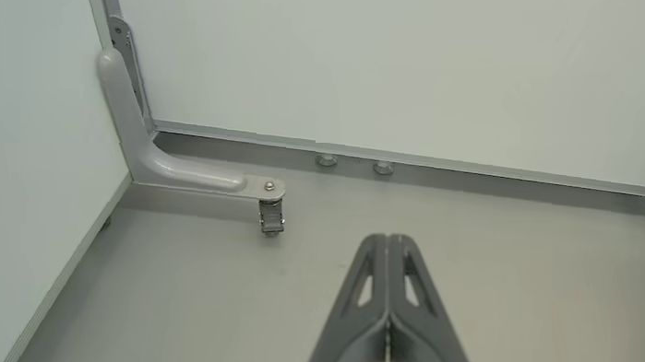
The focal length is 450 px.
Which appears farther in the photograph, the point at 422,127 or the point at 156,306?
the point at 422,127

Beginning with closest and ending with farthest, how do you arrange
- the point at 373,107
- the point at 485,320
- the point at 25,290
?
the point at 25,290 → the point at 485,320 → the point at 373,107

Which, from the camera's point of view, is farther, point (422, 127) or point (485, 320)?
point (422, 127)

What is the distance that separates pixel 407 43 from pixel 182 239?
401mm

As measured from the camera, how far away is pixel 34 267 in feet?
1.48

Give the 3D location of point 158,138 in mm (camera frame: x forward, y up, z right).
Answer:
(786, 68, -267)

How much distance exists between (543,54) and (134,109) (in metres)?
0.52

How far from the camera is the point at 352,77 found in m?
0.63

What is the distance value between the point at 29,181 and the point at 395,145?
1.523 ft

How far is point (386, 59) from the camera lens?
2.005 feet

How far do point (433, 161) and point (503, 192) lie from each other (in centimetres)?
15.3

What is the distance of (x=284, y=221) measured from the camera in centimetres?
67.8

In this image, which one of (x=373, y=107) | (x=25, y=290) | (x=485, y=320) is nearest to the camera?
(x=25, y=290)

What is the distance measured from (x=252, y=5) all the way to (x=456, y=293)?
0.45 m

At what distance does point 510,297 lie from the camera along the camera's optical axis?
0.59 meters

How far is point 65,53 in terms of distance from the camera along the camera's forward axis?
460mm

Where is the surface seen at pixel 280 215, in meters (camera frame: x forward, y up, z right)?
(0.642, -0.048, -0.056)

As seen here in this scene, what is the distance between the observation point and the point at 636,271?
0.63m

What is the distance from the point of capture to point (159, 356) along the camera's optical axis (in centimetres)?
51.1

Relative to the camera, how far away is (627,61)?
57.2 centimetres

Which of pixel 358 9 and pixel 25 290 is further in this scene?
pixel 358 9

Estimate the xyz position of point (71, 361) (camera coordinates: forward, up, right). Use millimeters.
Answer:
(505, -199, -275)

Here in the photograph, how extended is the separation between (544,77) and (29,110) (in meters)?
0.59
